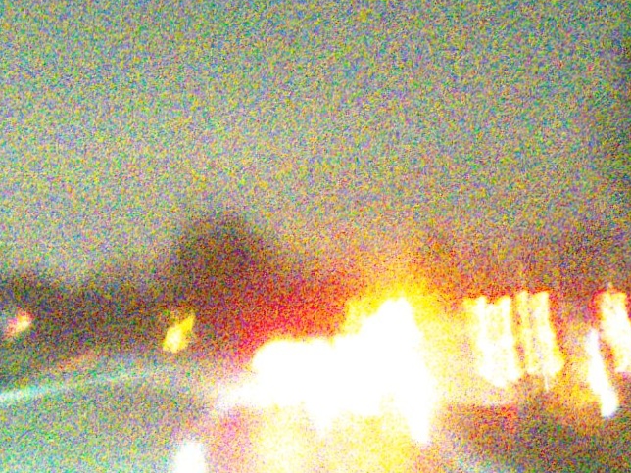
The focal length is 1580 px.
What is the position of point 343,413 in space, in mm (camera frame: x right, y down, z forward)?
(428, 2613, 24673)

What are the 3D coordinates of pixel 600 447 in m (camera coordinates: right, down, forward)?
(4.23, 3.03, 24.42)

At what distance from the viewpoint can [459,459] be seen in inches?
846

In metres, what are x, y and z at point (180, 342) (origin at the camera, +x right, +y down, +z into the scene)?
(-4.59, 3.44, 53.80)

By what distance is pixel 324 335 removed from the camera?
81.9 ft

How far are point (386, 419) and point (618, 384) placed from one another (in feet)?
19.2

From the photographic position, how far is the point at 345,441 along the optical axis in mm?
24573

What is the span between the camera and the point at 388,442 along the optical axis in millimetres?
24708

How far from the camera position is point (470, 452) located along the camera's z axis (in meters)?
21.8

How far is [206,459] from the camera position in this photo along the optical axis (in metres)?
18.8

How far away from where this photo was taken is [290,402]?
24693mm

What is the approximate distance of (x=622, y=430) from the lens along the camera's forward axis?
25.1m

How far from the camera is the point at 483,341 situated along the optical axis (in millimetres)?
80840
